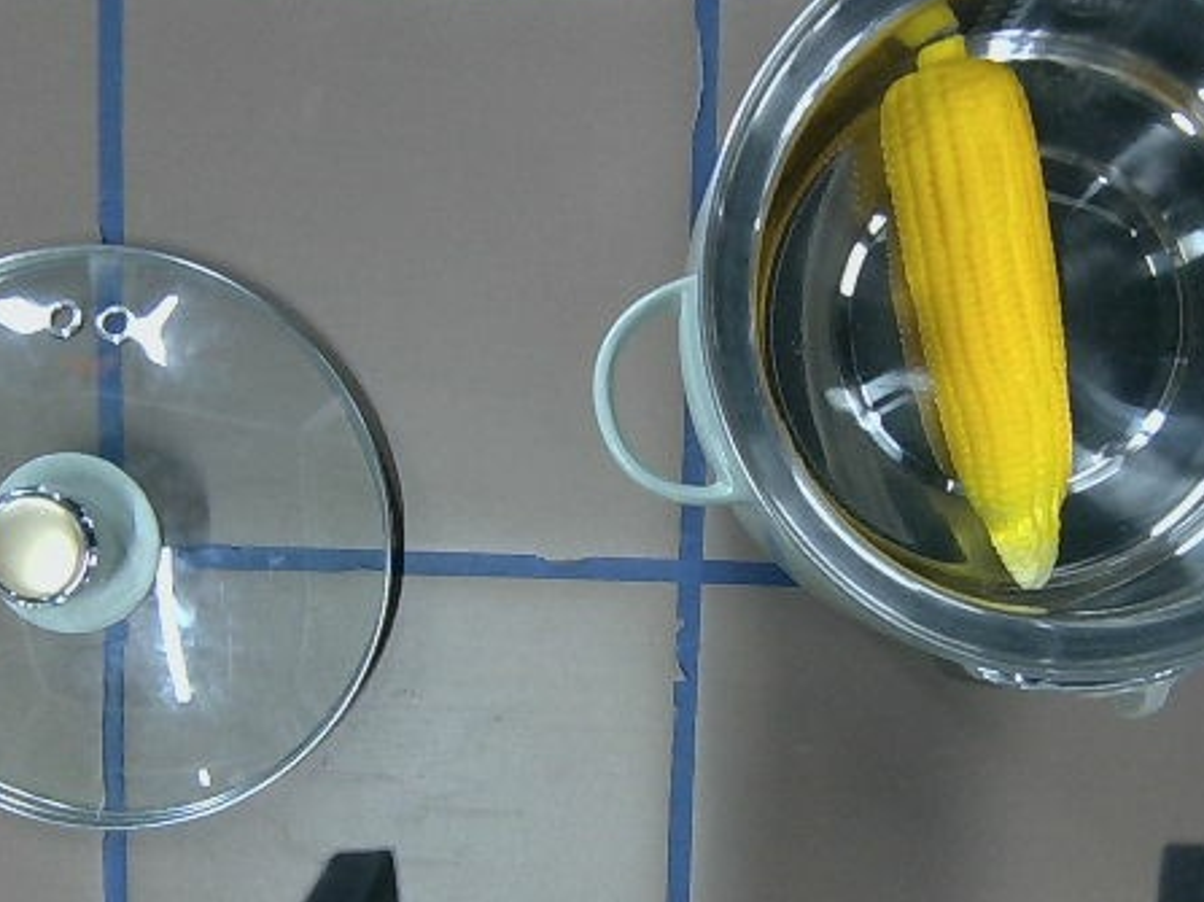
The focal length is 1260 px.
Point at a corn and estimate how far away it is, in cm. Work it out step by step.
Position in the image: (987, 340)
Edges: (943, 39), (1026, 587)
Size in the image = sqrt((1026 - 943)^2 + (587 - 39)^2) = 554 px
Actual size ≈ 18.7 cm
Depth = focal length * actual size / size in the image = 1260 * 18.7 / 554 = 42.5 cm
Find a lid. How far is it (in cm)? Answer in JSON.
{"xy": [106, 569], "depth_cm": 47.3}
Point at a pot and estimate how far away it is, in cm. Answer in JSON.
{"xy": [717, 367], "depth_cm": 38.2}
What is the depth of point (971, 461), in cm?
43.6
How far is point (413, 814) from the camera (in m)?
0.533
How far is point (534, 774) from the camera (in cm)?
53.1
